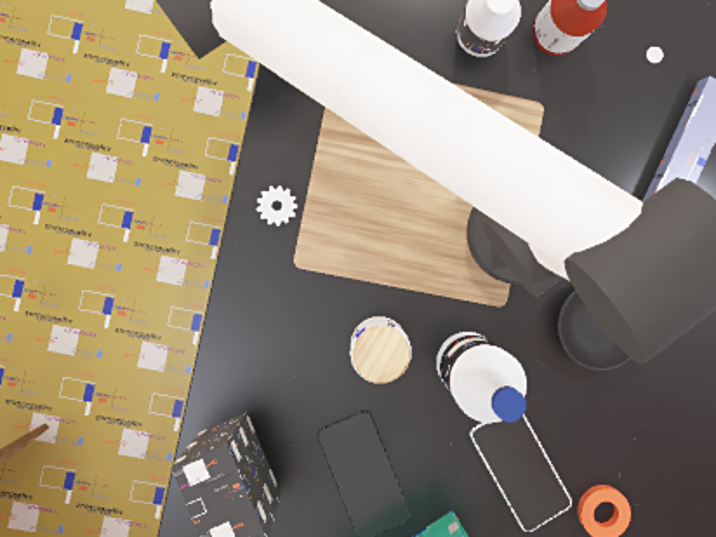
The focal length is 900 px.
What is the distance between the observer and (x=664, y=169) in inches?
42.40

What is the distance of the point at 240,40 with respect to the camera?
0.80 m

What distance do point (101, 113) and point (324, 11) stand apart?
4.521 ft

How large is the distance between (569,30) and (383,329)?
15.61 inches

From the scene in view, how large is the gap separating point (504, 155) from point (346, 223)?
0.45 m

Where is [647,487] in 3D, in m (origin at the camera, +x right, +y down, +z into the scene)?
(0.364, 0.276, 1.118)

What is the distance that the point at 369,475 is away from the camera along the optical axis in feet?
3.63

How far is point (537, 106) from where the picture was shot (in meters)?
1.10

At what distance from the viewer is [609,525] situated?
1.10 meters

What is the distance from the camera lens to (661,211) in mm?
633

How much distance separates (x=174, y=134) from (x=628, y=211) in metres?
1.54

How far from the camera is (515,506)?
1.11 meters

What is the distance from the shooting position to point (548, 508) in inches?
43.69

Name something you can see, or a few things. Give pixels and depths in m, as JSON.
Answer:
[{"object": "phone", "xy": [522, 471], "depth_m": 1.108}, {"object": "bottle", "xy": [570, 16], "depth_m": 0.968}]

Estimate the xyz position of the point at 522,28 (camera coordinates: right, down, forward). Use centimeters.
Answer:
(20.6, -30.2, 110.3)
